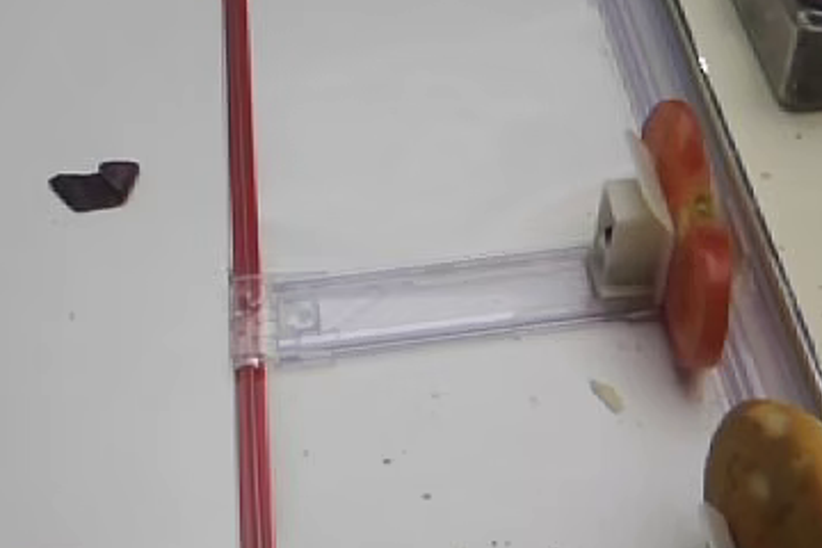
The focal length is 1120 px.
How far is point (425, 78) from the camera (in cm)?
47.6
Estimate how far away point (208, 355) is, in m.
0.404
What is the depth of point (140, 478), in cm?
37.8
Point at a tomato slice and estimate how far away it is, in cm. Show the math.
Pixel: (699, 281)
Edges: (691, 369), (702, 228)
Size in the image = √((702 − 691)² + (369 − 228)²) = 141 px
Actual size ≈ 4.6 cm
Depth = focal length × actual size / size in the image = 1120 × 4.6 / 141 = 36.5 cm
